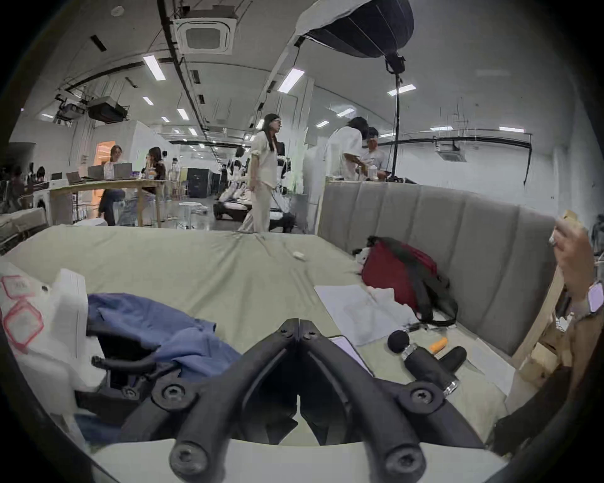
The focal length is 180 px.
Q1. I want to know how far the surface at [441, 155] is from the camera.
A. 451.6cm
B. 111.4cm
C. 224.3cm
D. 909.3cm
A1. A

Q2. I want to know how far the surface at [323, 258] is from the camera.
A. 49.2cm
B. 33.6cm
C. 72.1cm
A2. C

Q3. I want to know how far the surface at [290, 277] is from the camera.
A. 51.9cm
B. 6.0cm
C. 25.3cm
D. 12.3cm
A3. A

Q4. I want to know how far the surface at [318, 91] is from the camera.
A. 242.3cm
B. 513.4cm
A4. B

